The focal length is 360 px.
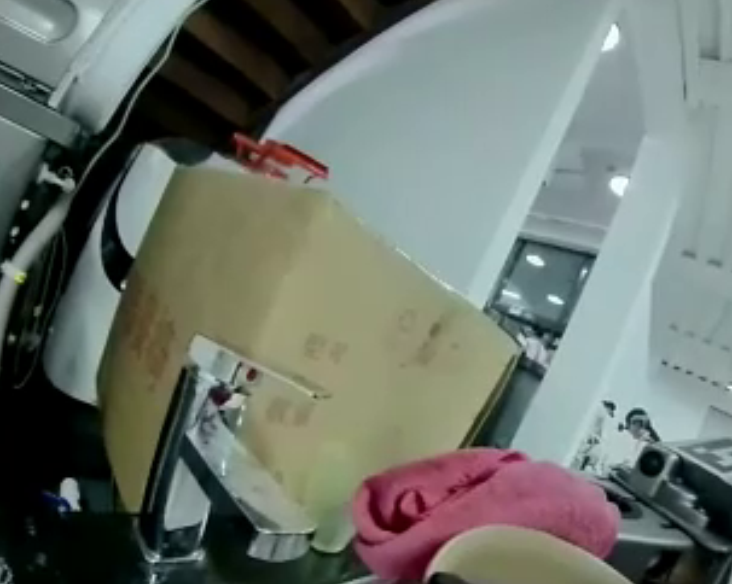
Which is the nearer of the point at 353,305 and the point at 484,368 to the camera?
the point at 353,305

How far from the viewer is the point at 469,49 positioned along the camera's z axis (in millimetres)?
1271

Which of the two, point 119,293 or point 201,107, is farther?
point 201,107

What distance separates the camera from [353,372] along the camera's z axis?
0.40 m

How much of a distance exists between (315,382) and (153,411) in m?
0.21

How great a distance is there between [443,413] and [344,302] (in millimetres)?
309

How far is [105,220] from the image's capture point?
106.0 centimetres

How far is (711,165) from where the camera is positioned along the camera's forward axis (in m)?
1.65

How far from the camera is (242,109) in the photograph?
1.89 m

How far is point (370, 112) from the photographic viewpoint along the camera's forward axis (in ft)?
4.85

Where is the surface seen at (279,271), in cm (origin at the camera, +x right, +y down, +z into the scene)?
(-7.7, -1.9, 33.0)

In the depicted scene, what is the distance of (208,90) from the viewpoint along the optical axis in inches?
69.42

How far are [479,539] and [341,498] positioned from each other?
28.6 centimetres

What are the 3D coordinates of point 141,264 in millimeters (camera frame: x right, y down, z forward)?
(-382, -60, 605)

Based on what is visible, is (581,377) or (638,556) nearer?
(638,556)

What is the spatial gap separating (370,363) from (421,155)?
93.1 centimetres

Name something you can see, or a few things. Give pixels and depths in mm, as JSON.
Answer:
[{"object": "tan bowl", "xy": [537, 561], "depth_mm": 109}, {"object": "chrome faucet", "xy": [201, 466], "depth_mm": 192}]

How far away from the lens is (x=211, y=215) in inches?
17.81
